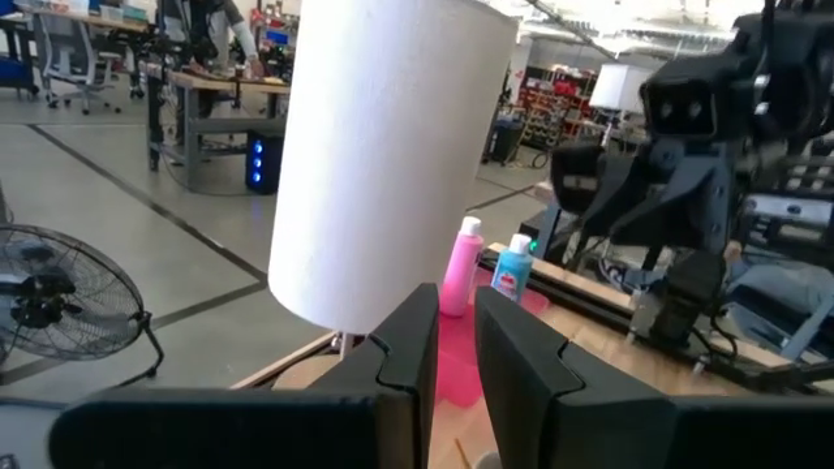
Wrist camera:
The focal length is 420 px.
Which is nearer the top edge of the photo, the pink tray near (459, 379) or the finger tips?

the finger tips

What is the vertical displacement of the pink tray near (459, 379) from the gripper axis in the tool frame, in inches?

11.2 down

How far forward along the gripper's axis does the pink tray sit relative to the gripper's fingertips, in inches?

13.0

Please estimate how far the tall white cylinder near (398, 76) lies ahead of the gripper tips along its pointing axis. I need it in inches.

7.1

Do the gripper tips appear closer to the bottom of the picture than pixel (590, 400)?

no

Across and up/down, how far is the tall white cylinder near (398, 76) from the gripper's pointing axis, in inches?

0.9 left, then 2.4 up

